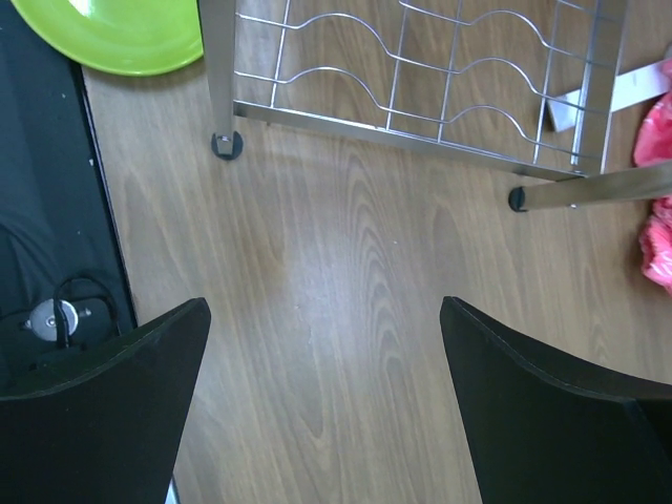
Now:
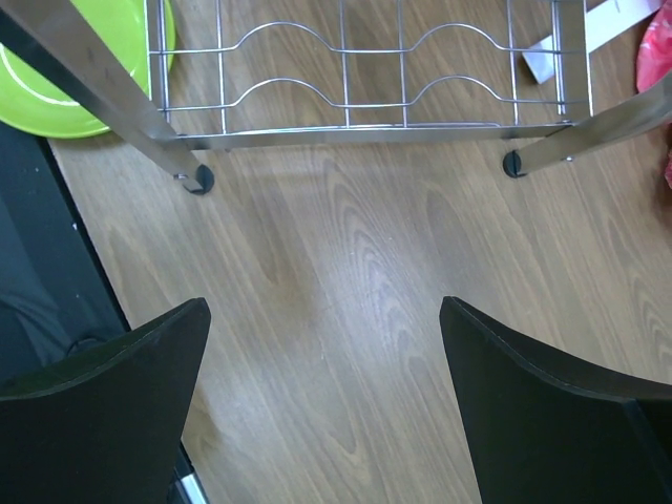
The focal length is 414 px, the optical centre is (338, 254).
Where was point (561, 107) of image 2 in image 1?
[574, 158]
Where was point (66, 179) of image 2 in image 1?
[93, 112]
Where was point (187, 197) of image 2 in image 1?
[212, 160]
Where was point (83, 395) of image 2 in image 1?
on the gripper
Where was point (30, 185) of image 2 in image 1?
[53, 109]
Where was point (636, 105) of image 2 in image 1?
[649, 173]
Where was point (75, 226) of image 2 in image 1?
[91, 162]
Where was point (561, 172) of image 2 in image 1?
[556, 216]
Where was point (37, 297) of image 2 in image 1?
[36, 225]
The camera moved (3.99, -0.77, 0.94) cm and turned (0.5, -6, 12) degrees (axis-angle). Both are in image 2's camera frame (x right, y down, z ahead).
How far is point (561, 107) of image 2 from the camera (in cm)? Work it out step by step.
Match in image 1: (574, 158)
Lens distortion: small
Corrected for the turn = (574, 158) rotated by (-0.5, 6, -12) degrees = (607, 101)
Parallax in x = 607 - 561 = 46 px
Pixels from centre = 607 - 338 = 269 px
Depth = (focal length * move right - pixels from centre * move ahead) / parallax = (414 * 3.99 - 269 * 0.94) / 46 = (1651.86 - 252.86) / 46 = 1399 / 46 = 30.4 cm
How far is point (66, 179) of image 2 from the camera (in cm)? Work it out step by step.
Match in image 1: (93, 112)
Lens distortion: small
Corrected for the turn = (93, 112) rotated by (-0.5, 6, -12) degrees = (127, 170)
Parallax in x = 127 - 66 = 61 px
Pixels from centre = 127 - 338 = -211 px
Depth = (focal length * move right - pixels from centre * move ahead) / parallax = (414 * 3.99 - (-211) * 0.94) / 61 = (1651.86 - (-198.34)) / 61 = 1850.2 / 61 = 30.3 cm
